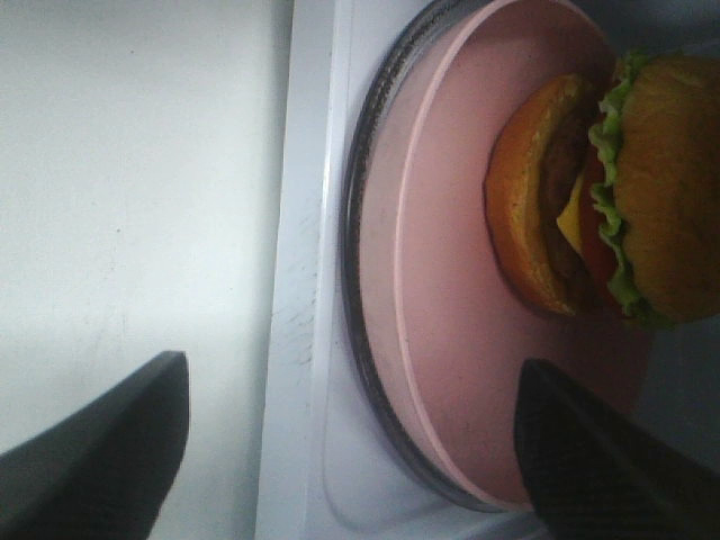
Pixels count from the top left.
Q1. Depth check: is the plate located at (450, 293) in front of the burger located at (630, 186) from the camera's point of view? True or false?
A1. false

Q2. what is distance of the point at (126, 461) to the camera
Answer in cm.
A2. That's 8.7 cm.

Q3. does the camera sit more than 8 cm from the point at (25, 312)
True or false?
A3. true

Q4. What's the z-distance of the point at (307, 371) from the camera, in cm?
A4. Close to 19.1 cm.

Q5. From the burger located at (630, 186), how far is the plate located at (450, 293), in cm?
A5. Approximately 7.8 cm.

